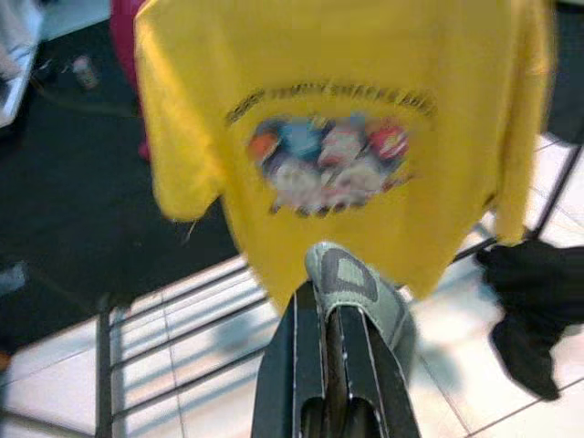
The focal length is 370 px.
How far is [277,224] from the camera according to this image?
1.697 feet

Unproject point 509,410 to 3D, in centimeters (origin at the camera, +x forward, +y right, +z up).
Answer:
(74.8, 44.2, -38.6)

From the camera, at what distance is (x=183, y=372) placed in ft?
3.042

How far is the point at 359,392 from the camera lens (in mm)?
70

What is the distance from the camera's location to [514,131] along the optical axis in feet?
1.148

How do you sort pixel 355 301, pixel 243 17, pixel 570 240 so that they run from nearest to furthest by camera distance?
pixel 355 301, pixel 243 17, pixel 570 240

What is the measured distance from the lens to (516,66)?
0.308 meters

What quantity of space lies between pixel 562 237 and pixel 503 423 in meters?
0.503

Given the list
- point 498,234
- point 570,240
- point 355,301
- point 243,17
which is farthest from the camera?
point 570,240

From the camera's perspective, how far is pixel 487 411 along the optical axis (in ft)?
2.470

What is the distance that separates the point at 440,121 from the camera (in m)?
0.386

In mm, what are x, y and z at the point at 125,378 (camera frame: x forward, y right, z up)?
(950, -429, -407)

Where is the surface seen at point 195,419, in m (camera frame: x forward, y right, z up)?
(0.850, -0.222, -0.458)

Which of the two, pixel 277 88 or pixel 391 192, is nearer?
pixel 277 88

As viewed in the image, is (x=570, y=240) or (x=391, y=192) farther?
(x=570, y=240)

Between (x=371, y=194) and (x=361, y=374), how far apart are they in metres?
0.421

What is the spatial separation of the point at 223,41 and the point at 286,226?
0.836 feet

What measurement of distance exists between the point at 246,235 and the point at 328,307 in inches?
18.21

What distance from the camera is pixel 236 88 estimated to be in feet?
1.250

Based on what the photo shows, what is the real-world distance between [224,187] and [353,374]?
1.385 ft

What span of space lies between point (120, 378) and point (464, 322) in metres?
0.868

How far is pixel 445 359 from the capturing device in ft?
2.728
